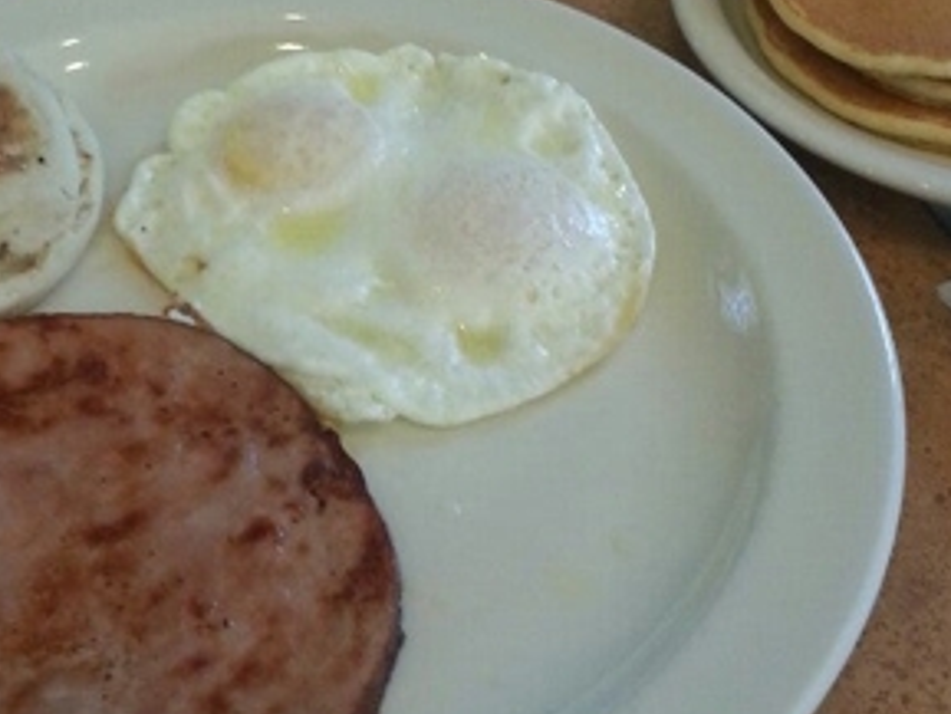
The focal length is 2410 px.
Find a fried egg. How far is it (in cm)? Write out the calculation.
Pixel: (399, 231)
Endpoints: (129, 192), (649, 271)
Apparent size = sqrt((649 - 129)^2 + (271 - 192)^2) = 526 px
Actual size ≈ 13.0 cm
Distance from the camera = focal length * actual size / apparent size = 2410 * 13.0 / 526 = 59.6 cm
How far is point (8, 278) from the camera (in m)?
0.569
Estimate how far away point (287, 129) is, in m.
0.607
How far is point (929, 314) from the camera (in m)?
0.606
